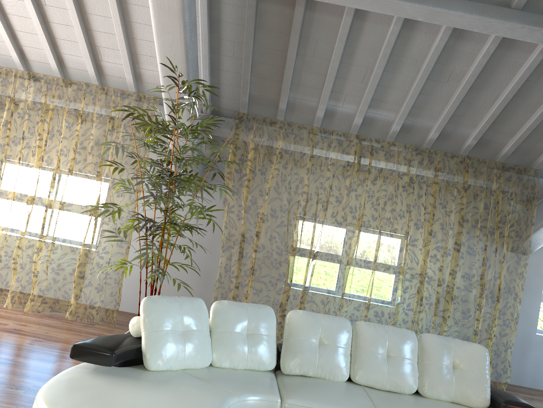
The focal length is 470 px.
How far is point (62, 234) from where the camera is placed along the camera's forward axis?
12.5 metres

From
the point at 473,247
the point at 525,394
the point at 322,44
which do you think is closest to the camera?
the point at 322,44

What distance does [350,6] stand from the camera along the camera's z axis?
376 cm

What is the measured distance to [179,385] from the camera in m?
2.56

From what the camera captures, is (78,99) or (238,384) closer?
(238,384)

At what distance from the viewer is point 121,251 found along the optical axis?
40.1 ft

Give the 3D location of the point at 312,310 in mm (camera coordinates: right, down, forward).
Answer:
(910, 2355, 10417)

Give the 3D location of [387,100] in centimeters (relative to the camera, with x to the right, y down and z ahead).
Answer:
(121, -109, 493)

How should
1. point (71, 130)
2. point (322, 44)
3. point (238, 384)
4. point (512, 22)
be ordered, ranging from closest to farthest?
point (238, 384)
point (512, 22)
point (322, 44)
point (71, 130)

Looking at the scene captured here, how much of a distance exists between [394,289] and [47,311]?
8.37 meters

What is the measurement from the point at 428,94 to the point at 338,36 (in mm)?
1182

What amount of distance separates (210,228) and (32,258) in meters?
8.50

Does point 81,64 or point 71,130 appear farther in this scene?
point 71,130

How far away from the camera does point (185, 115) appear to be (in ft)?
15.6

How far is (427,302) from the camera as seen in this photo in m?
9.95

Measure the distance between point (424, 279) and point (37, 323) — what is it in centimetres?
1131

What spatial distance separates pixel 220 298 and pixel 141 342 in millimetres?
8464

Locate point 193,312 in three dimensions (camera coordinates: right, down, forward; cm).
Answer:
(-49, 69, 299)

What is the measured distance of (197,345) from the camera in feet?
9.53

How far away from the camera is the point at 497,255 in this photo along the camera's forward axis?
398 inches

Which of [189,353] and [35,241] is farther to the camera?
[35,241]

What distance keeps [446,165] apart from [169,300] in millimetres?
8978

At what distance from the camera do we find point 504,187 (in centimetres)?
1032
